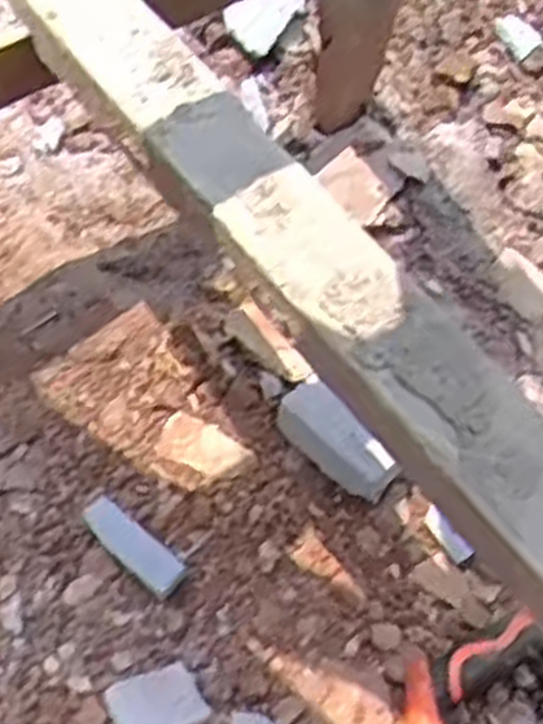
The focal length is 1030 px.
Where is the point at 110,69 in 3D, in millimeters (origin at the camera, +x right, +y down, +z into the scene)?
(-98, -178, 614)

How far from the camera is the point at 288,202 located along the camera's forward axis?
0.575 meters

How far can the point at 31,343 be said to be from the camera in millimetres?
836

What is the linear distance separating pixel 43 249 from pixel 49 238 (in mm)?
11

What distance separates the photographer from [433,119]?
0.960 m

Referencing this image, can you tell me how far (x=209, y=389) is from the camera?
85.5cm

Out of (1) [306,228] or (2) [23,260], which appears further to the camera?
(2) [23,260]

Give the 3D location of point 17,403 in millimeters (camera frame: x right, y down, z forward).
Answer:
(-199, 31, 816)

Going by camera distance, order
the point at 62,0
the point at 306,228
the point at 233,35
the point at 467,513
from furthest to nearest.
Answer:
the point at 233,35 → the point at 62,0 → the point at 306,228 → the point at 467,513

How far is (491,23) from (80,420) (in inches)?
22.19

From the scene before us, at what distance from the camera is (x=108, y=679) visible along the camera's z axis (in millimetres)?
752

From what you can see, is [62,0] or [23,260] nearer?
[62,0]

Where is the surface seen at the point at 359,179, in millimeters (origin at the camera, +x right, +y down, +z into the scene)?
(80, -165, 915)

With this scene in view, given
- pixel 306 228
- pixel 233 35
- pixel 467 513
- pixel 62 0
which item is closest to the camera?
pixel 467 513

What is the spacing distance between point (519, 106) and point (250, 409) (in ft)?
1.315

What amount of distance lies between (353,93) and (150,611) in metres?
0.483

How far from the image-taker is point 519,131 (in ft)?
3.173

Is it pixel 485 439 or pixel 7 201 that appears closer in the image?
pixel 485 439

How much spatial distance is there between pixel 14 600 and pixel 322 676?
0.227 meters

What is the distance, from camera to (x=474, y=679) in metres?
0.754

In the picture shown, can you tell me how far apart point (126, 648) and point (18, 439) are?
177mm

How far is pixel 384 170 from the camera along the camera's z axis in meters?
0.923

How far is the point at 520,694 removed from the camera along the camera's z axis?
2.565ft
